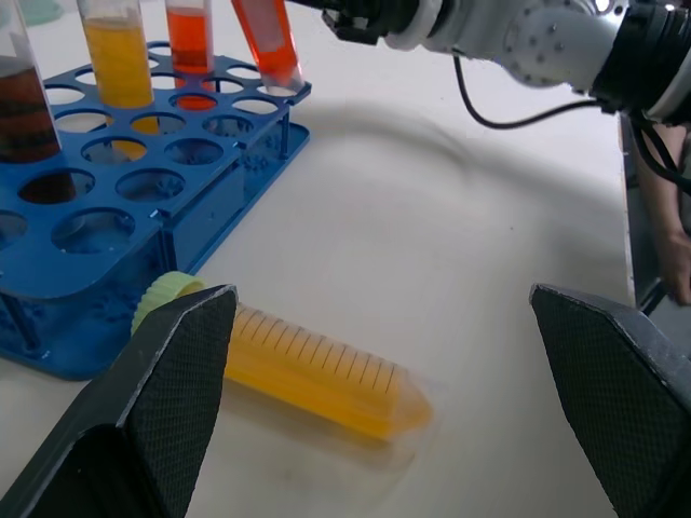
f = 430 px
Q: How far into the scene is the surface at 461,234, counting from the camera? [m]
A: 0.262 m, roughly.
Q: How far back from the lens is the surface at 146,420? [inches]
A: The camera is 2.3 in from the surface at 146,420.
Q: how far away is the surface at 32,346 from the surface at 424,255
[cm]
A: They're about 18.7 cm apart.
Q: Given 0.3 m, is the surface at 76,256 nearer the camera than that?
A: Yes.
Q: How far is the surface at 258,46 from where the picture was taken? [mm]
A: I'd say 265 mm.
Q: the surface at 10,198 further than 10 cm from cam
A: Yes.
